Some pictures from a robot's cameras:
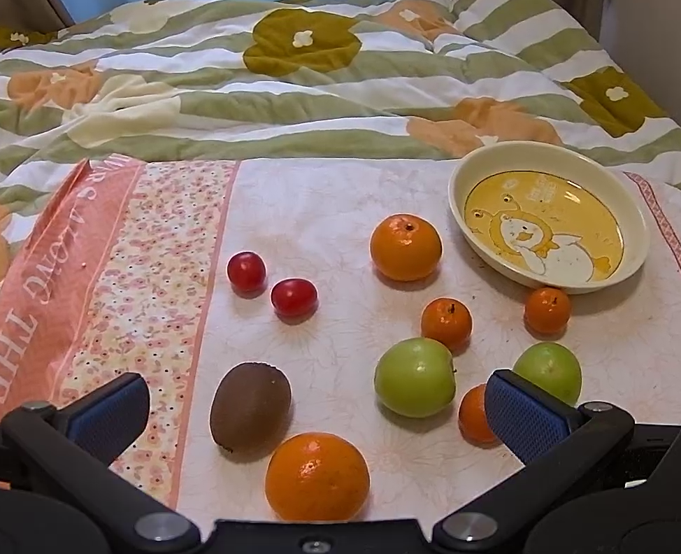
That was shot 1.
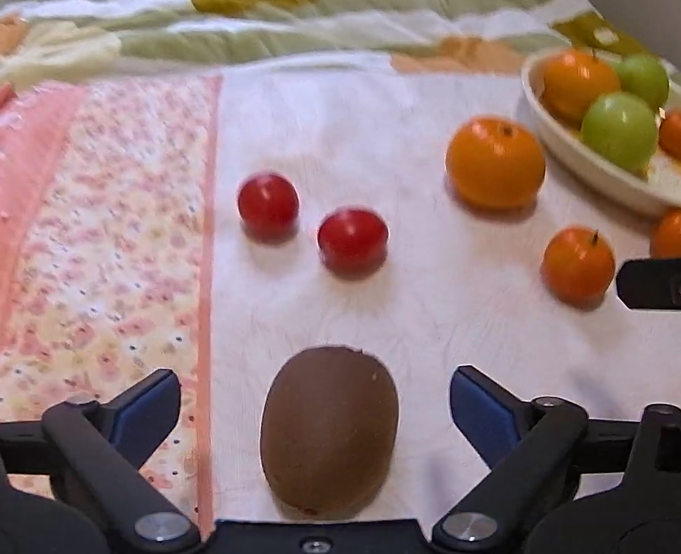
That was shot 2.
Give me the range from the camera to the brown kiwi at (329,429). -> approx. 17 cm
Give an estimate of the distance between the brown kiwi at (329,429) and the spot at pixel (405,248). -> approx. 12 cm
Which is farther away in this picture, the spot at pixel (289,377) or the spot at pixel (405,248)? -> the spot at pixel (405,248)
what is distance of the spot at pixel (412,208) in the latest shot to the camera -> approx. 29 cm
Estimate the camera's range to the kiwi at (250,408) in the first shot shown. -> approx. 32 cm
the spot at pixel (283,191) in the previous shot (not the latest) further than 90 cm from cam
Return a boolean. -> false
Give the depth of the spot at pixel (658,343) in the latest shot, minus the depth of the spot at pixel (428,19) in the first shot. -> -95 cm
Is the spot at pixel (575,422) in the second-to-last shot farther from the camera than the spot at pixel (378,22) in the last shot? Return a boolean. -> false
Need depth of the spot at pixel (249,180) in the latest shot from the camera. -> approx. 26 cm
